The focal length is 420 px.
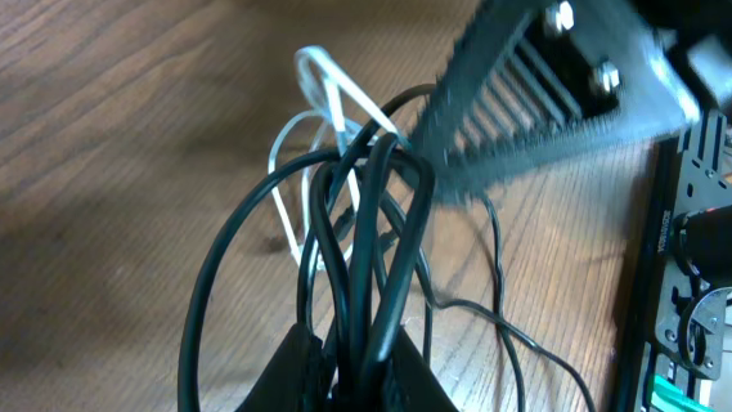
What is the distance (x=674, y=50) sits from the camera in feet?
0.34

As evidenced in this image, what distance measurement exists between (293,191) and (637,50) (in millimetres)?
207

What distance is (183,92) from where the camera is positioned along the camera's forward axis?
26.8cm

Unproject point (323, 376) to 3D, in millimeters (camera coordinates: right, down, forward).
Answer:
(-9, 34, 83)

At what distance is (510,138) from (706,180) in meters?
0.38

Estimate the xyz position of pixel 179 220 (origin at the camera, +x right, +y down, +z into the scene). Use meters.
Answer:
(-0.110, 0.009, 0.242)

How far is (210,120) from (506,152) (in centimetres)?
20.9

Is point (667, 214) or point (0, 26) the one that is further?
point (667, 214)

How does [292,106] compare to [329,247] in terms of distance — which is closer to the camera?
[329,247]

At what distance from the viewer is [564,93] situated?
11.5 cm

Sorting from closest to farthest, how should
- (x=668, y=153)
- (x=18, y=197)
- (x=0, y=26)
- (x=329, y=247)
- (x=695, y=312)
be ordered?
(x=329, y=247) → (x=18, y=197) → (x=0, y=26) → (x=695, y=312) → (x=668, y=153)

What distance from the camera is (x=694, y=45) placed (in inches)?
4.06

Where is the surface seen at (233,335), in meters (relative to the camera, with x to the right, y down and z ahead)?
(-0.075, 0.073, 0.233)

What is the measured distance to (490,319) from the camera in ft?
0.97

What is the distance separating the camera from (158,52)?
0.888 feet

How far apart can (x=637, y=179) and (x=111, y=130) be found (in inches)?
17.60

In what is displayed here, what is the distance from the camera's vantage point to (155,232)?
235mm

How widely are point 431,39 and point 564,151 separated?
282 millimetres

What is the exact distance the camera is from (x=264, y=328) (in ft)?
0.79

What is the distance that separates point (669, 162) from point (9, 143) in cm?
51.9

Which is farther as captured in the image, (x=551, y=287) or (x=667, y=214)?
(x=667, y=214)

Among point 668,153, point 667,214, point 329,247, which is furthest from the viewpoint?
point 668,153

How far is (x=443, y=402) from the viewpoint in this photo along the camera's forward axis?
0.06m
